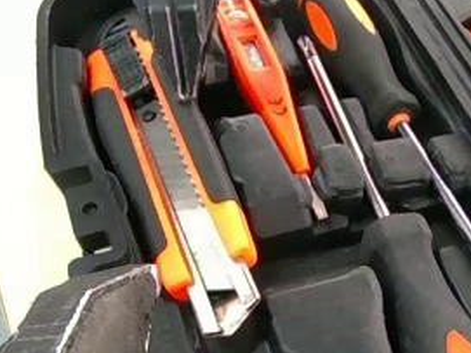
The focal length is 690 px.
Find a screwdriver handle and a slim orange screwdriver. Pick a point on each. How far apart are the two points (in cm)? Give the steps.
Screwdriver handle: pixel (353, 53), depth ~ 26.6 cm
Slim orange screwdriver: pixel (256, 66), depth ~ 25.6 cm
Offset in the image plane ~ 3.7 cm
Depth offset = 26.6 - 25.6 = 1.0 cm
Straight-line distance = sqrt(offset in the image plane**2 + depth offset**2) = sqrt(3.7**2 + 1.0**2) = 3.8 cm
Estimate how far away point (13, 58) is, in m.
0.279
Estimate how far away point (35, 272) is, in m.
0.224
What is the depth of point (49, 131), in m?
0.223
